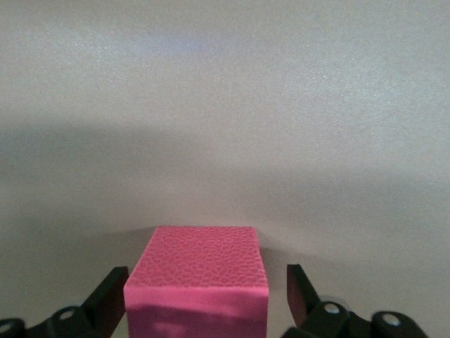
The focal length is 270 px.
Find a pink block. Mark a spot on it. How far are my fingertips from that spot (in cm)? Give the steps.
Where the fingertips would meet: pixel (208, 269), depth ~ 16.4 cm
Pink block: pixel (197, 284), depth ~ 11.3 cm
Forward = object depth - fingertip depth = 11.3 - 16.4 = -5.1 cm
Right of the fingertips ~ -0.1 cm
Down from the fingertips ~ -1.2 cm
Total distance = sqrt(forward**2 + right**2 + down**2) = sqrt((-5.1)**2 + (-0.1)**2 + (-1.2)**2) = 5.2 cm
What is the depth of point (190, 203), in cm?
16.4
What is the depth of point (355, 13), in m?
0.15
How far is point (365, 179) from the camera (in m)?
0.16
